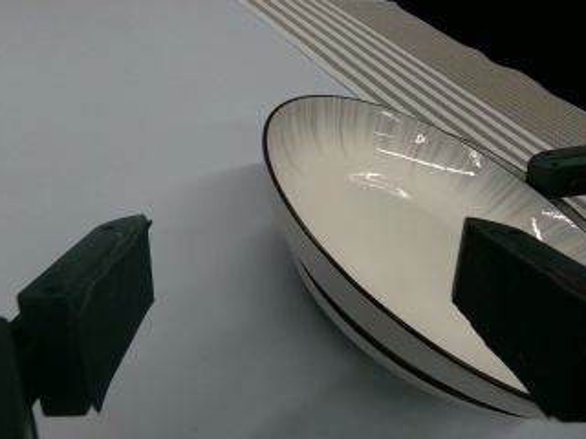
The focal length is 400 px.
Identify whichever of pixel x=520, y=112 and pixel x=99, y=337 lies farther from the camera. Pixel x=520, y=112
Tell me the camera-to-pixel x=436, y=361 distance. About 0.127 metres
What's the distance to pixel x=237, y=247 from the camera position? About 0.203 metres
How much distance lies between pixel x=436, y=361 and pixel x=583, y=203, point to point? About 0.288 metres
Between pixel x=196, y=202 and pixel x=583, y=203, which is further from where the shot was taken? Pixel x=583, y=203
